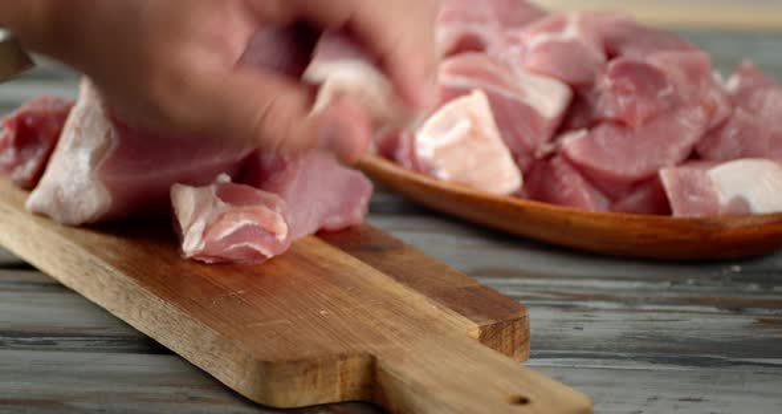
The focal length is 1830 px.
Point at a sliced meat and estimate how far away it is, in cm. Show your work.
Pixel: (122, 167)
Edges: (43, 178), (249, 151)
Size in pixels = sqrt((249 - 43)^2 + (178 - 151)^2) = 208 px
Physical size: about 9.5 cm
Distance from the camera = focal length * physical size / size in pixels = 1830 * 9.5 / 208 = 83.6 cm
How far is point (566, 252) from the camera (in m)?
0.902
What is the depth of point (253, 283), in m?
0.785
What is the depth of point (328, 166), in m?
0.859
